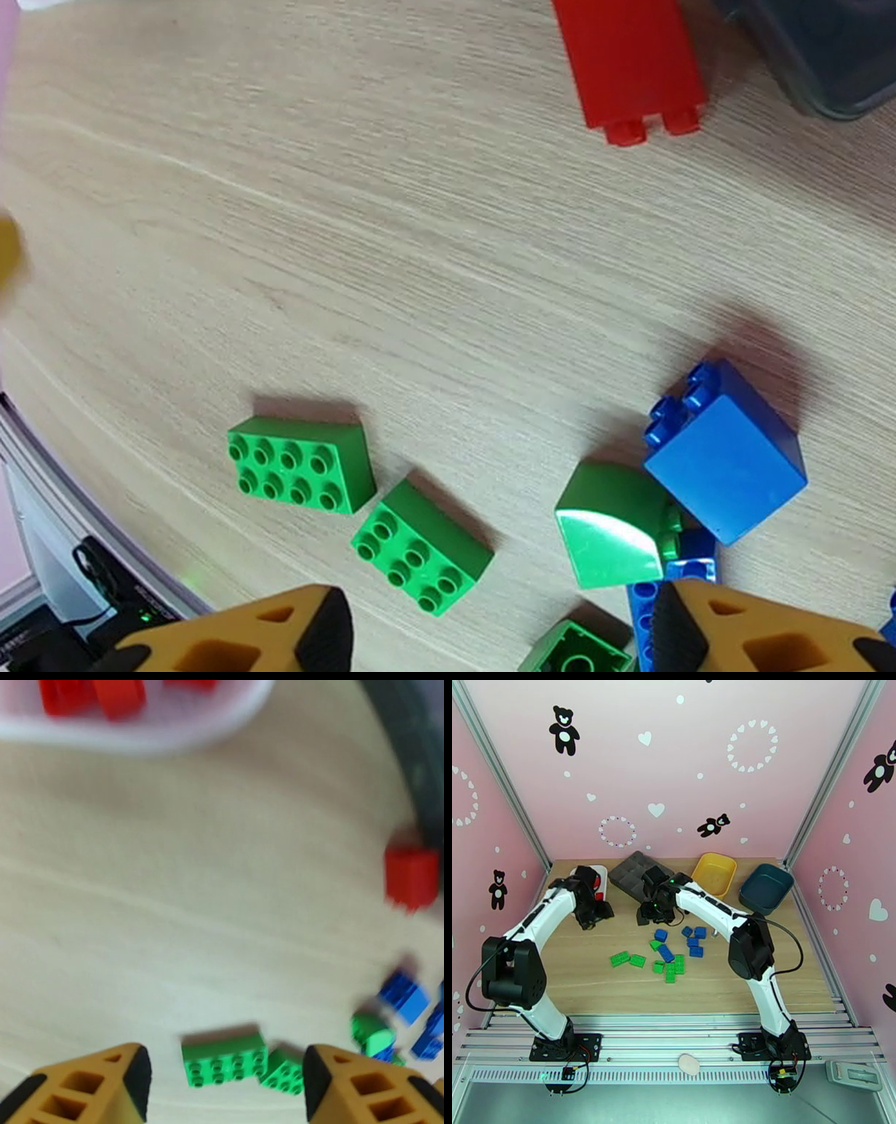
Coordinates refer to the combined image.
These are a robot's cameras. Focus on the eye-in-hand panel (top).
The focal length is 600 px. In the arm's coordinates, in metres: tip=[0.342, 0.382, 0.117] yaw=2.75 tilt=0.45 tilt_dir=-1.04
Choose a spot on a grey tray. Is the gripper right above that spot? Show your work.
Grey tray: pixel (867, 4)
Spot straight below the gripper: (618, 405)
Gap right in the image ≈ 0.061 m
Gap up in the image ≈ 0.111 m
Image right, in the arm's axes = (cos(yaw), sin(yaw)) = (cos(2.75), sin(2.75)) = (-0.924, 0.382)
Image up, in the arm's axes = (-sin(yaw), cos(yaw)) = (-0.382, -0.924)
Move = gap right * image right + gap up * image up = 0.061 * (-0.924, 0.382) + 0.111 * (-0.382, -0.924) = (-0.099, -0.079) m
New position = tip + move = (0.342, 0.382) + (-0.099, -0.079) = (0.243, 0.303) m
Length of the move = sqrt((-0.099)^2 + (-0.079)^2) = 0.127 m
Lined up (within 0.02 m)? 0.127 >= 0.02, so no
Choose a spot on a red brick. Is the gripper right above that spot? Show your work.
Red brick: pixel (629, 46)
Spot straight below the gripper: (618, 405)
Gap right in the image ≈ 0.006 m
Gap up in the image ≈ 0.105 m
Image right, in the arm's axes = (cos(yaw), sin(yaw)) = (cos(2.75), sin(2.75)) = (-0.924, 0.382)
Image up, in the arm's axes = (-sin(yaw), cos(yaw)) = (-0.382, -0.924)
Move = gap right * image right + gap up * image up = 0.006 * (-0.924, 0.382) + 0.105 * (-0.382, -0.924) = (-0.046, -0.095) m
New position = tip + move = (0.342, 0.382) + (-0.046, -0.095) = (0.296, 0.287) m
Length of the move = sqrt((-0.046)^2 + (-0.095)^2) = 0.106 m
Lined up (within 0.02 m)? 0.106 >= 0.02, so no
